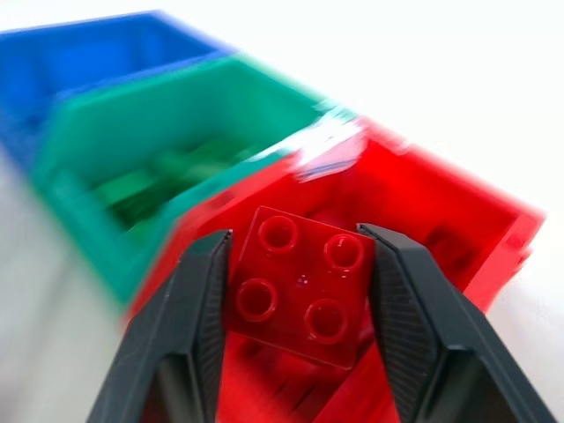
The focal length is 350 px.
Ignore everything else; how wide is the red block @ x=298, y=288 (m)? 0.032m
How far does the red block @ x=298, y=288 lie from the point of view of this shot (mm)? 82mm
